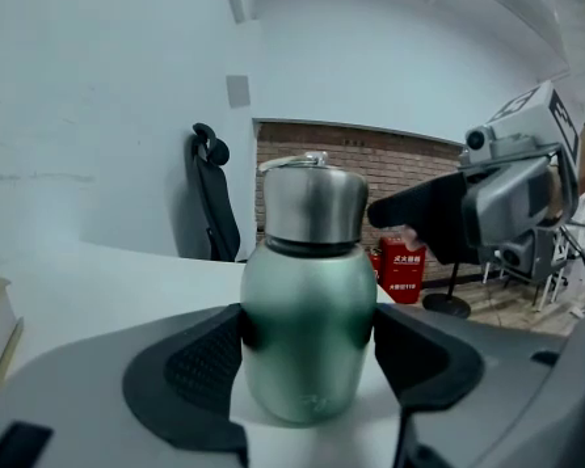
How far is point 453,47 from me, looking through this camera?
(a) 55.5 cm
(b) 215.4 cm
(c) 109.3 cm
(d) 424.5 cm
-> (c) 109.3 cm
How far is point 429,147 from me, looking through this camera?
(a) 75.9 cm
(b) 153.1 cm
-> (b) 153.1 cm
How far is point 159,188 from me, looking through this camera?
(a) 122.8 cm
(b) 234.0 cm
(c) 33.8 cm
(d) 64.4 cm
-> (d) 64.4 cm
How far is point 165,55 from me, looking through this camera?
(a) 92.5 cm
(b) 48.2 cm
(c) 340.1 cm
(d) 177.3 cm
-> (b) 48.2 cm
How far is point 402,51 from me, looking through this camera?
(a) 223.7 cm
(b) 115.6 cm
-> (b) 115.6 cm
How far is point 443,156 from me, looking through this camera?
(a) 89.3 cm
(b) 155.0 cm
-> (b) 155.0 cm
